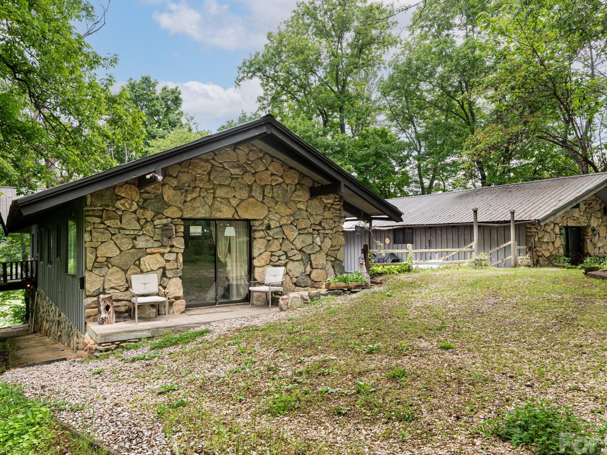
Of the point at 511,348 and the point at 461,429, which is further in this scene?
the point at 511,348

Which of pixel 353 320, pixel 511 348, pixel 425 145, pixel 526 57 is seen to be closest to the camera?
pixel 511 348

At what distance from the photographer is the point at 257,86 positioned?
26.0 m

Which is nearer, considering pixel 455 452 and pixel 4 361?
pixel 455 452

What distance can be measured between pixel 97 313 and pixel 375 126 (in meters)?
22.0

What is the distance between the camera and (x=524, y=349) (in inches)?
167

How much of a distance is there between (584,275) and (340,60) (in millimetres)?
19788

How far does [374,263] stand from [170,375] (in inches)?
535

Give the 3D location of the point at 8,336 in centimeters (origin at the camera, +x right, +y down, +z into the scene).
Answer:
(-995, 368, 1311)

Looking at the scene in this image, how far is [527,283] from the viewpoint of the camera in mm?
8258

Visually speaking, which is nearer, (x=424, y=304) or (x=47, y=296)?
(x=424, y=304)

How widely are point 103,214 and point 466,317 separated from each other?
6.29 metres

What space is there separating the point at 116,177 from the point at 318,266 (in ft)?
15.6

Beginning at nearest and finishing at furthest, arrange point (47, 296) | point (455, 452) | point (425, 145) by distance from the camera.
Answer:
1. point (455, 452)
2. point (47, 296)
3. point (425, 145)

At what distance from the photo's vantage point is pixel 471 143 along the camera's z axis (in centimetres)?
1845

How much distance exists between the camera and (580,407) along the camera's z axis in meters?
2.93

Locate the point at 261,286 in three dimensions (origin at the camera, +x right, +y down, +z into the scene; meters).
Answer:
(-0.91, 1.27, 8.39)

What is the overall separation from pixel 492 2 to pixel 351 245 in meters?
14.8

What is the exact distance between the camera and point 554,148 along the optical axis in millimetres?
22547

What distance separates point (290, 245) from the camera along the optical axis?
29.0 ft

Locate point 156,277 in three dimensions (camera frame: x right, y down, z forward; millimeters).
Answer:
(-2767, 941, 7294)

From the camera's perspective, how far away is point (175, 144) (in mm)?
23574

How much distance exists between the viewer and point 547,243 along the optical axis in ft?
47.6
